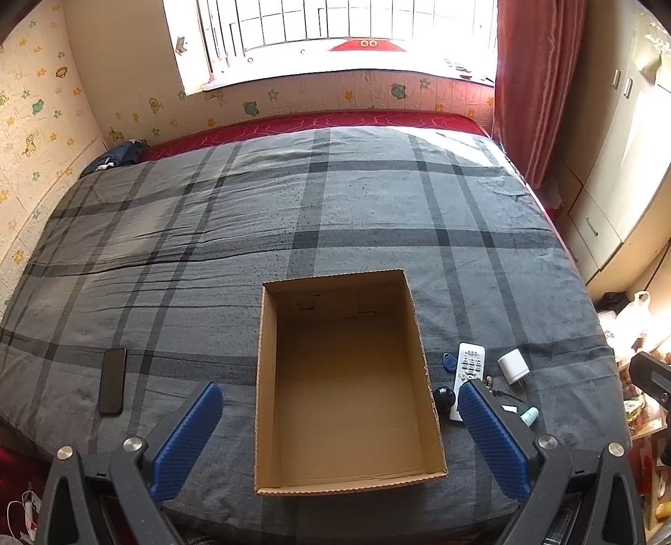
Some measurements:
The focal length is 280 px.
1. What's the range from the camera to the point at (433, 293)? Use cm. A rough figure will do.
It's roughly 52 cm from the lens.
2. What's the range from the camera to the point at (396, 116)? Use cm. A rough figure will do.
It's roughly 113 cm from the lens.
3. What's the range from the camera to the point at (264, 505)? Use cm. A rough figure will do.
It's roughly 30 cm from the lens.
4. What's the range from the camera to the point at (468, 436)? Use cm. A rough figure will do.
It's roughly 35 cm from the lens.
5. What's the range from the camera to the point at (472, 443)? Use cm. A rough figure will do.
It's roughly 34 cm from the lens.
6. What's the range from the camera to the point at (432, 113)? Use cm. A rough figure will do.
It's roughly 116 cm from the lens.
